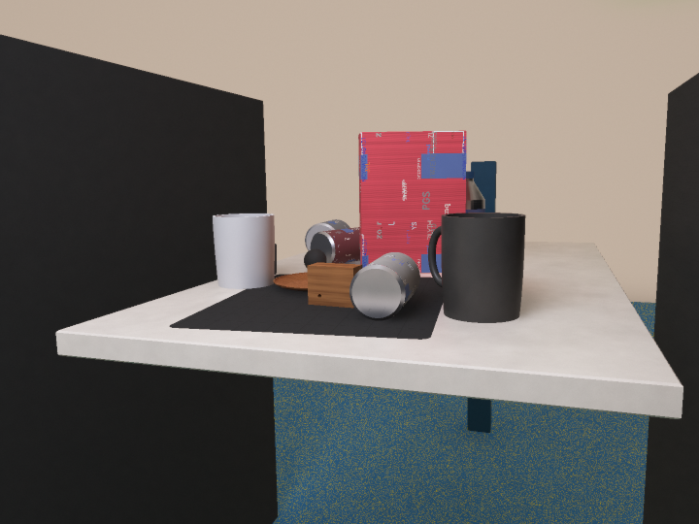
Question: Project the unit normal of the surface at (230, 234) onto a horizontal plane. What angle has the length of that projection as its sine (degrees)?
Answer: 89 degrees

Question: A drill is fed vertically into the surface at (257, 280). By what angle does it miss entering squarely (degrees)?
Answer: 87 degrees

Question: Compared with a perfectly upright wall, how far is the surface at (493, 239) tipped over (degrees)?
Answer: 0 degrees

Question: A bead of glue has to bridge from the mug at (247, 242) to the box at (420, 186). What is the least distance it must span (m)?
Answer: 0.15m

